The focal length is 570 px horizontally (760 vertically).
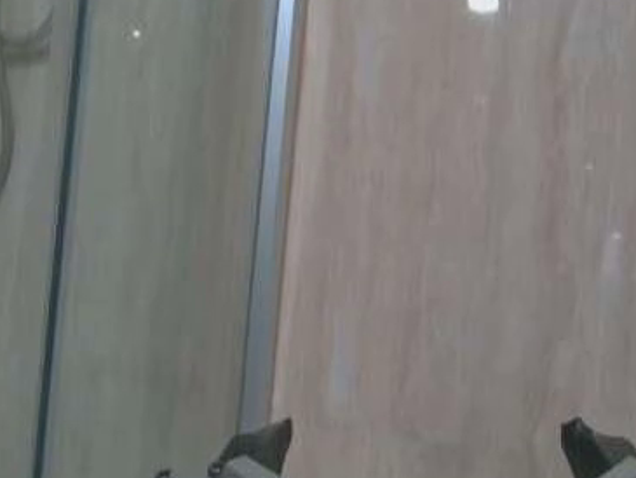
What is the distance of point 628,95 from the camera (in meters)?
0.656

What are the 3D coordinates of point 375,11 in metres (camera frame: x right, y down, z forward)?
(0.081, -0.232, 0.769)

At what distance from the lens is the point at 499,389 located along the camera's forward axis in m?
0.684

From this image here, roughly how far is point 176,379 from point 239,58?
303 mm

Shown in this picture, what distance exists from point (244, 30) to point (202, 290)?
250 mm

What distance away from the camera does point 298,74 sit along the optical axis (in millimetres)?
783

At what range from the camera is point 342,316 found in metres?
0.748

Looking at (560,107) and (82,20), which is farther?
(560,107)

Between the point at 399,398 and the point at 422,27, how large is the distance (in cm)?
37.1

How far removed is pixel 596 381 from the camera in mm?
650

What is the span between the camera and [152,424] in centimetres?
60.6

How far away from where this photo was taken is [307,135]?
0.783 meters

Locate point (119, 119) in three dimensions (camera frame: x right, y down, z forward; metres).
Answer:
(-0.163, -0.074, 0.505)

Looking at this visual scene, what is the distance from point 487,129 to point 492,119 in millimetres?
12

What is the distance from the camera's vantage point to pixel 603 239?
2.153 ft

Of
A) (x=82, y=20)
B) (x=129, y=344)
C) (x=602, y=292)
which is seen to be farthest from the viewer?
(x=602, y=292)

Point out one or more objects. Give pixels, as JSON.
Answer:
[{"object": "shower glass", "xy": [105, 253]}]

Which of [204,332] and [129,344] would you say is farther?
[204,332]
